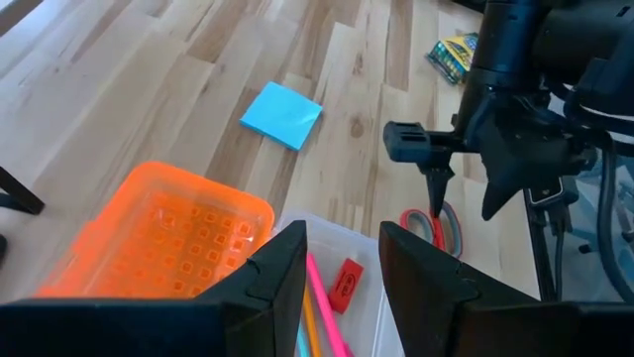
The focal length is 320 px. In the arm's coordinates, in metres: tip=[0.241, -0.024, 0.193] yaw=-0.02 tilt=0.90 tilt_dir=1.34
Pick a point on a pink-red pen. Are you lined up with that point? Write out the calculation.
Pink-red pen: at (327, 307)
Where the gripper would land if lowered straight down: (270, 317)
Error right in the picture: about 0.051 m
Error up in the picture: about 0.009 m
Picture right, in the arm's axes = (cos(yaw), sin(yaw)) = (cos(-0.02), sin(-0.02)) = (1.000, -0.020)
Picture up, in the arm's axes = (-sin(yaw), cos(yaw)) = (0.020, 1.000)
Move = error right * picture right + error up * picture up = 0.051 * (1.000, -0.020) + 0.009 * (0.020, 1.000) = (0.051, 0.008) m
Goal = tip + move = (0.241, -0.024) + (0.051, 0.008) = (0.292, -0.016) m
Distance to move = sqrt(0.051^2 + 0.008^2) = 0.052 m
Lined up (within 0.02 m)? 0.052 >= 0.02, so no
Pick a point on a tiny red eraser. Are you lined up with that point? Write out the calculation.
Tiny red eraser: at (345, 280)
Where the gripper would land if lowered straight down: (270, 317)
Error right in the picture: about 0.068 m
Error up in the picture: about 0.035 m
Picture right, in the arm's axes = (cos(yaw), sin(yaw)) = (cos(-0.02), sin(-0.02)) = (1.000, -0.020)
Picture up, in the arm's axes = (-sin(yaw), cos(yaw)) = (0.020, 1.000)
Move = error right * picture right + error up * picture up = 0.068 * (1.000, -0.020) + 0.035 * (0.020, 1.000) = (0.069, 0.034) m
Goal = tip + move = (0.241, -0.024) + (0.069, 0.034) = (0.310, 0.010) m
Distance to move = sqrt(0.069^2 + 0.034^2) = 0.077 m
Lined up (within 0.02 m)? 0.077 >= 0.02, so no
